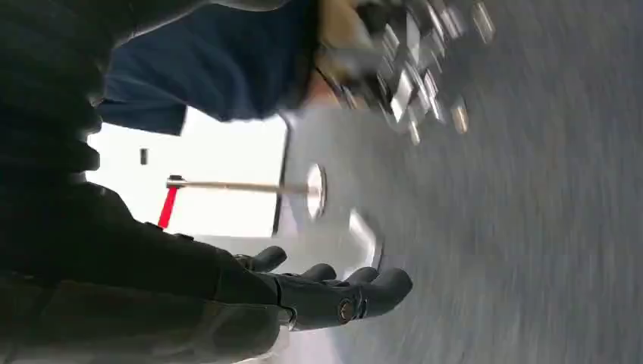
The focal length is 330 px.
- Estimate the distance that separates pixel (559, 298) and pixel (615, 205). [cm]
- about 18.9cm
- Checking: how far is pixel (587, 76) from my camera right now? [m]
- about 0.555m
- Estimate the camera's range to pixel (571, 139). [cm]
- about 57.6cm
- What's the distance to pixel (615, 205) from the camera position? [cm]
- about 50.8cm
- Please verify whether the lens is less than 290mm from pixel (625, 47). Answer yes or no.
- no
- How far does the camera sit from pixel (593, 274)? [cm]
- about 53.2cm
